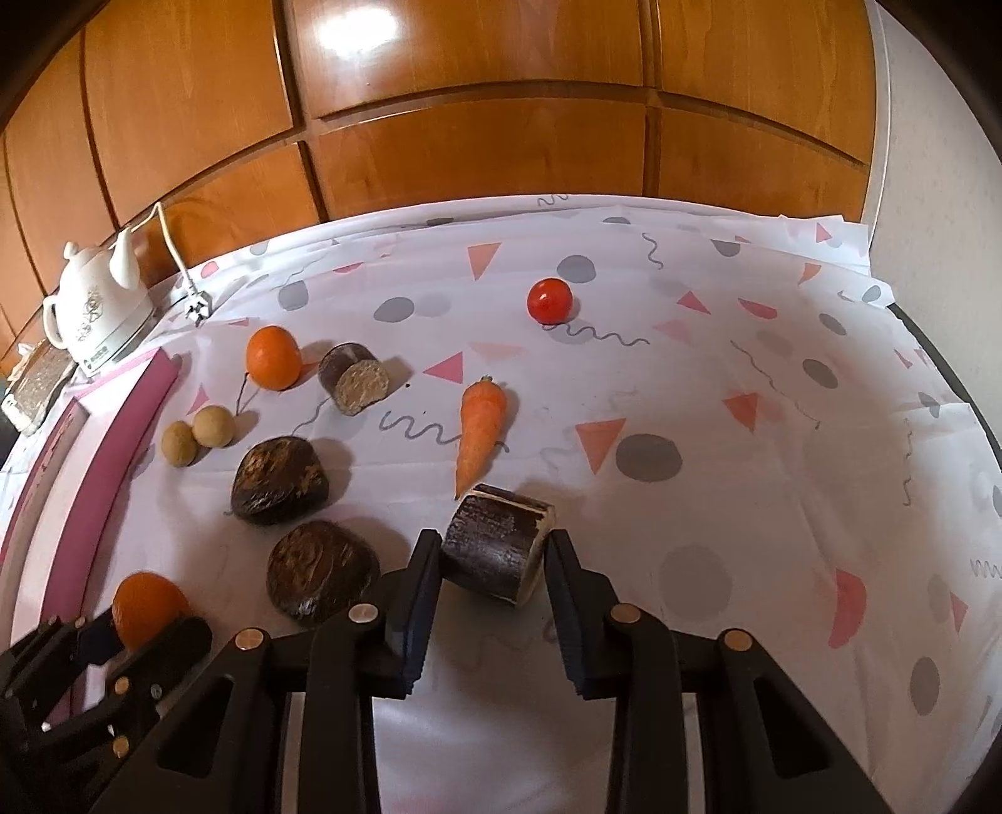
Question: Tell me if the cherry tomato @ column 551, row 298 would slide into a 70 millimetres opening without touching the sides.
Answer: Yes.

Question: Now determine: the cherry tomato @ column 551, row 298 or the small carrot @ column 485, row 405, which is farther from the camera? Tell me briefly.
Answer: Looks like the cherry tomato.

